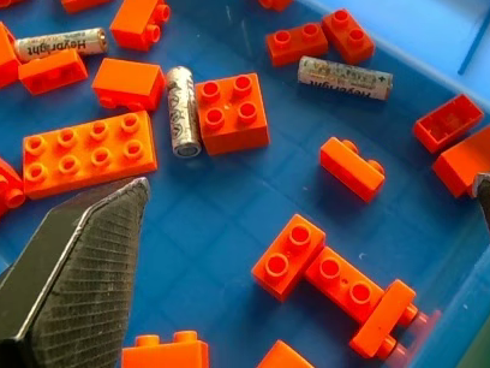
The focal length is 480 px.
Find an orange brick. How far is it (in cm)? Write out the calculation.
Pixel: (109, 149)
Opposite edges: (24, 169), (152, 139)
Apparent size = sqrt((152 - 24)^2 + (169 - 139)^2) = 131 px
Actual size: about 6.0 cm
Depth = focal length * actual size / apparent size = 480 * 6.0 / 131 = 22.0 cm
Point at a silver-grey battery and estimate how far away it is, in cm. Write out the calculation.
Pixel: (328, 75)
Opposite edges: (298, 68), (391, 88)
Apparent size = sqrt((391 - 298)^2 + (88 - 68)^2) = 95 px
Actual size: about 4.8 cm
Depth = focal length * actual size / apparent size = 480 * 4.8 / 95 = 24.3 cm
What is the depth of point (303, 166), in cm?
22.9
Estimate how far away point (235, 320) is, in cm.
19.5
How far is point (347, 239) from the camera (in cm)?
21.0
